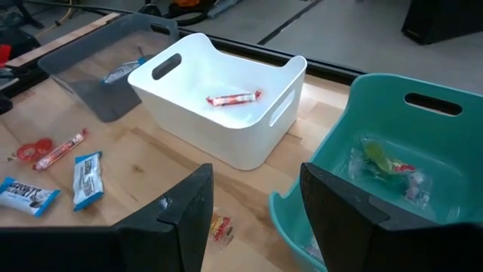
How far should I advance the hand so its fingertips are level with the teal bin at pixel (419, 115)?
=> About 14.5 centimetres
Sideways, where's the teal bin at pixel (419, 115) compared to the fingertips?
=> 17.3 centimetres right
